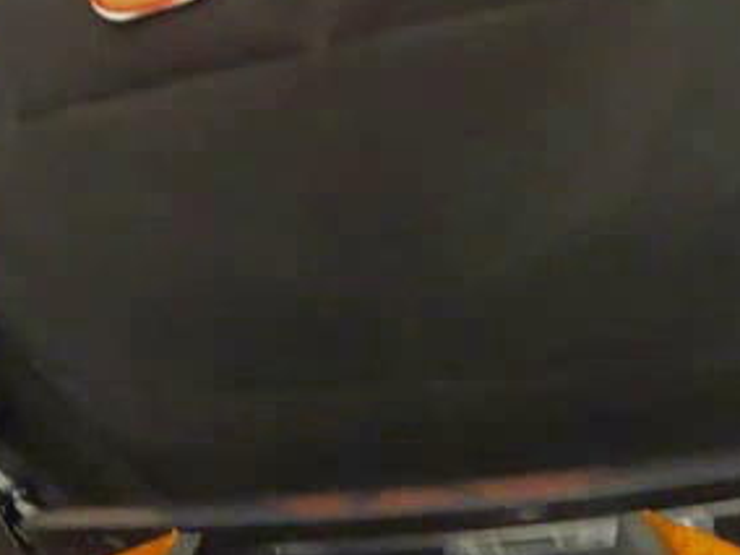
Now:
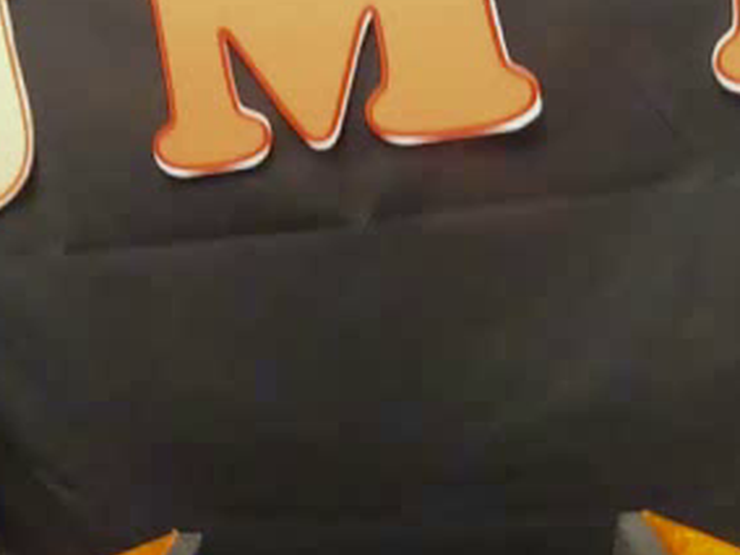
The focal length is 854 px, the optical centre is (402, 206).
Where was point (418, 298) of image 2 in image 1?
[393, 130]
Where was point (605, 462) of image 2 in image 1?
[625, 299]
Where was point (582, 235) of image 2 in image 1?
[568, 45]
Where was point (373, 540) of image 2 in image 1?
[382, 404]
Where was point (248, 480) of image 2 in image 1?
[245, 347]
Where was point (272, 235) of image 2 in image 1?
[227, 72]
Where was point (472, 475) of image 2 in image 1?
[478, 325]
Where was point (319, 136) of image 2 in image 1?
out of view
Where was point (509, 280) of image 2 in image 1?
[491, 101]
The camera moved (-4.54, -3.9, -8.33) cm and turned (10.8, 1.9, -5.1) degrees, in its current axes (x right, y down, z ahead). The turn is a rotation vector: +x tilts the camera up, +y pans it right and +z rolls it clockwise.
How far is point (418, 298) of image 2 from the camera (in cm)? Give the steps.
Match in image 1: (393, 130)
Lens distortion: too large to triangulate
Depth by eye ≈ 80.7 cm
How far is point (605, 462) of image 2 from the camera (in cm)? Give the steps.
Match in image 1: (625, 299)
Lens distortion: too large to triangulate
Depth by eye ≈ 80.4 cm
